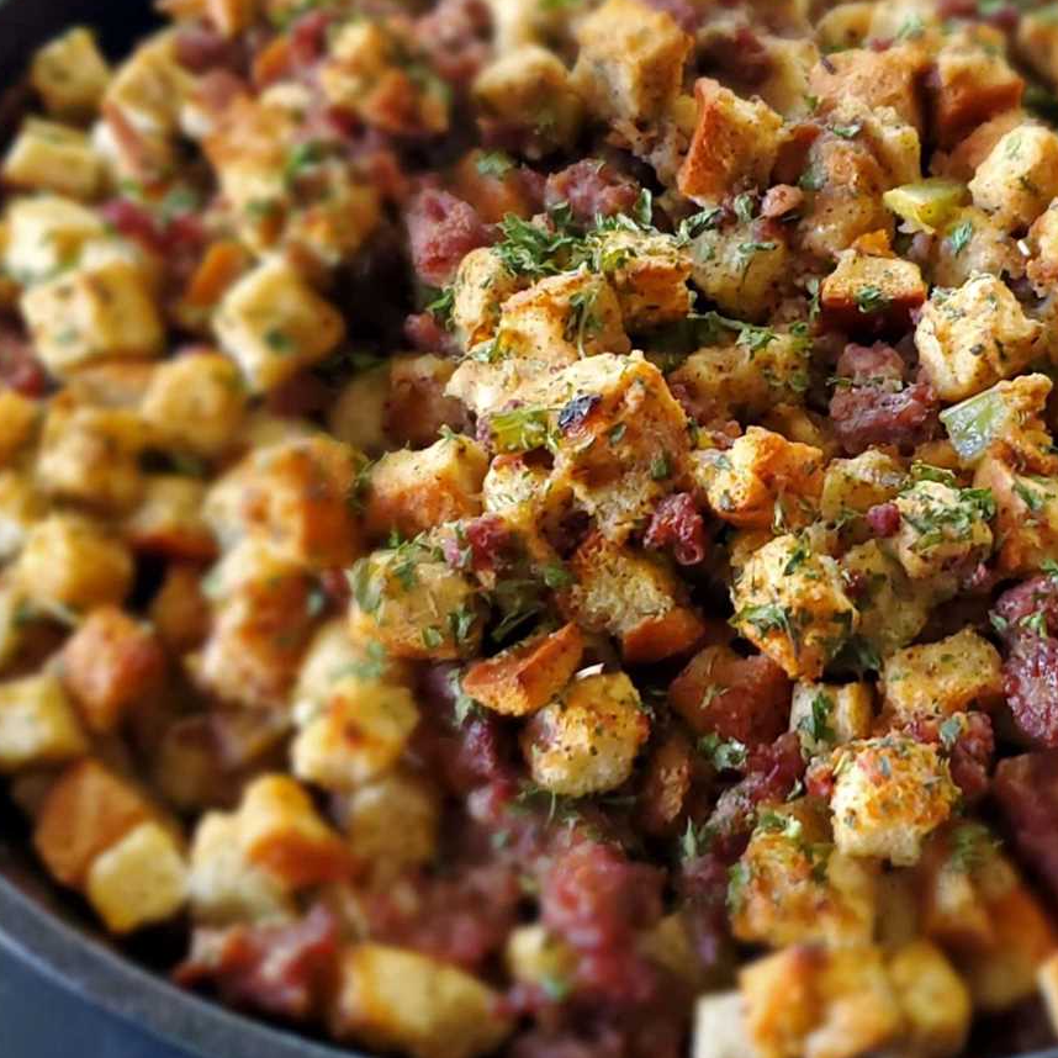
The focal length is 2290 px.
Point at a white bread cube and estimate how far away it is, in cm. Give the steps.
Location: (414, 1008)
Opposite edges: (339, 984), (507, 1036)
Apparent span = √((507 − 339)² + (1036 − 984)²) = 176 px
Real span ≈ 2.2 cm
Depth = focal length × real span ÷ apparent span = 2290 × 2.2 ÷ 176 = 28.6 cm
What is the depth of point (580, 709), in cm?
22.2
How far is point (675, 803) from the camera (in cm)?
22.9
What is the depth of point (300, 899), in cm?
29.6
